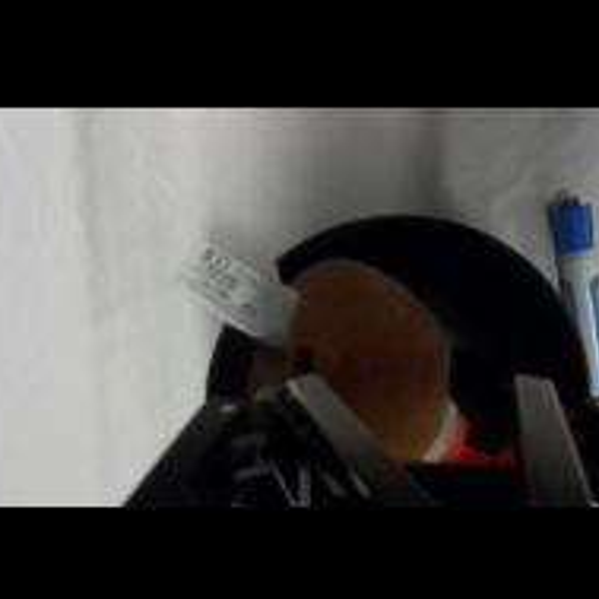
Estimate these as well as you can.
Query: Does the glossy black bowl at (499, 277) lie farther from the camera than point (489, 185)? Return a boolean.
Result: False
